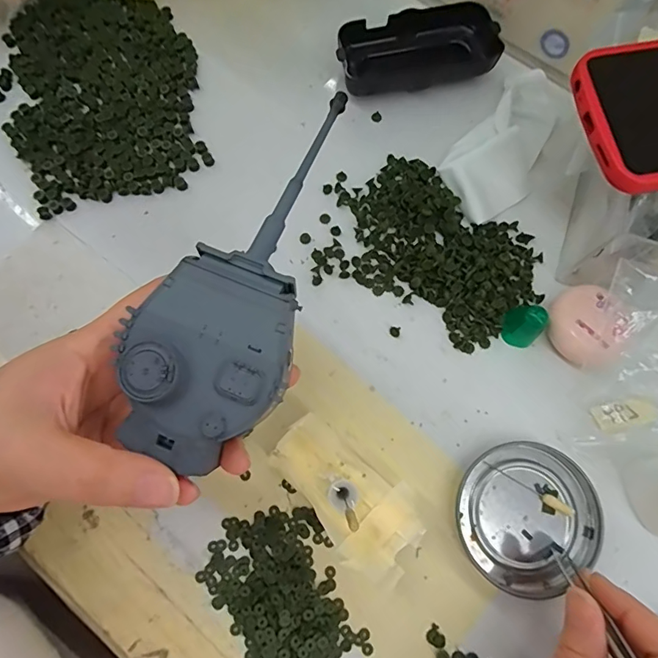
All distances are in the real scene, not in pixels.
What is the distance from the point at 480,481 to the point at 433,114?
0.25 meters

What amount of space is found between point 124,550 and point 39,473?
12.2 cm

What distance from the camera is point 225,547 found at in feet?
0.84

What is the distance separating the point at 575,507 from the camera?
0.26 metres

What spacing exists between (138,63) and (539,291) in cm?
31.8

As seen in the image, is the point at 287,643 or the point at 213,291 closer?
the point at 213,291

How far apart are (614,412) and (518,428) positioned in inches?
2.27

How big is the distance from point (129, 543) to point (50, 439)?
4.81 inches

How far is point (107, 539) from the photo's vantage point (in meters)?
0.26

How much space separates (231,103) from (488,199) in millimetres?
194

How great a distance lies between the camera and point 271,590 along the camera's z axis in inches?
9.71

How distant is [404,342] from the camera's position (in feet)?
0.94

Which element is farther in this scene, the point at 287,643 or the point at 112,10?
the point at 112,10

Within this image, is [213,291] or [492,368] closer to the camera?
[213,291]

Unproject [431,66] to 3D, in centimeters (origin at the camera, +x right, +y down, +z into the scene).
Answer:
(7.4, -18.9, 33.1)

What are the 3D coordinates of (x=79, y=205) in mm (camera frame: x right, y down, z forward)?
(-166, -82, 305)

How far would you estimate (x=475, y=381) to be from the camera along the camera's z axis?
281 mm

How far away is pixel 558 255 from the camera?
0.997 ft

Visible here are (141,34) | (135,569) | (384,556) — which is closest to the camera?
(384,556)

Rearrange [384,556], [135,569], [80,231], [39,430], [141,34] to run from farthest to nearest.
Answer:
[141,34] > [80,231] > [135,569] > [384,556] > [39,430]

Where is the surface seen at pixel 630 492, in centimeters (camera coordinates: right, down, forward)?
(17.0, 9.2, 25.8)

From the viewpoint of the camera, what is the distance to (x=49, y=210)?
11.87 inches

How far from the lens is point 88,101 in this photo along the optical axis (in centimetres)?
31.9
